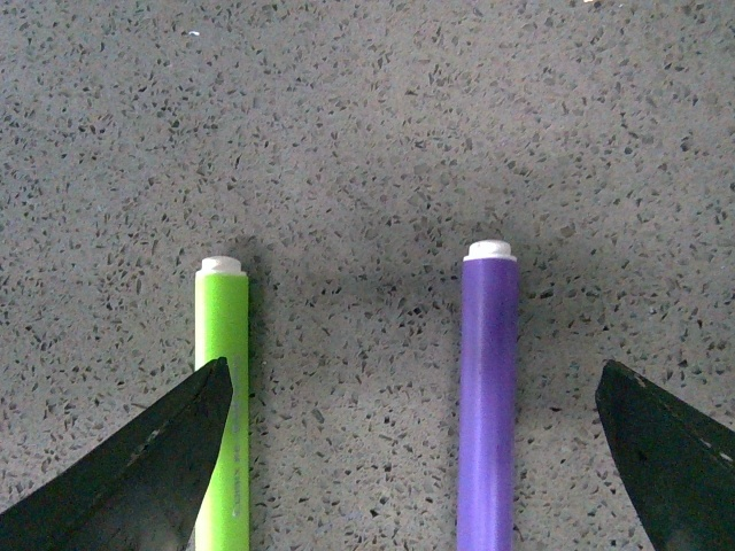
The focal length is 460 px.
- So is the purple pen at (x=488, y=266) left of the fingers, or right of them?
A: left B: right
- B
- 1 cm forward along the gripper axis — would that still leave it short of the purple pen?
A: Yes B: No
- A
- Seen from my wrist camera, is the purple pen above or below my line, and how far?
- 1.0 cm up
